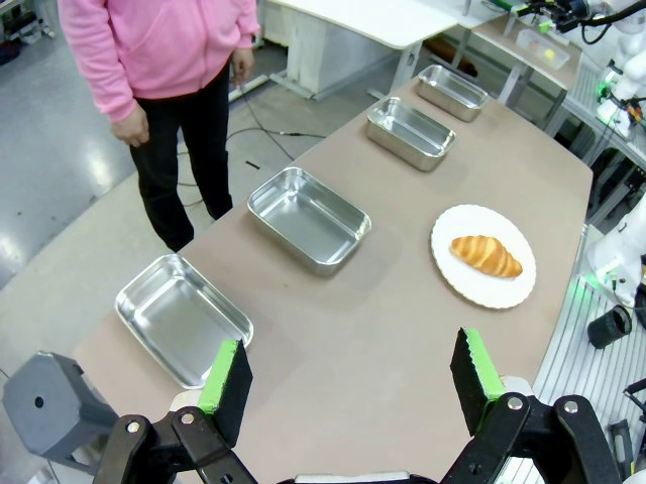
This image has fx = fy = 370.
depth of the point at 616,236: 77.1 cm
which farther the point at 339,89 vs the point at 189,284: the point at 339,89
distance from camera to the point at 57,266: 141.5 cm
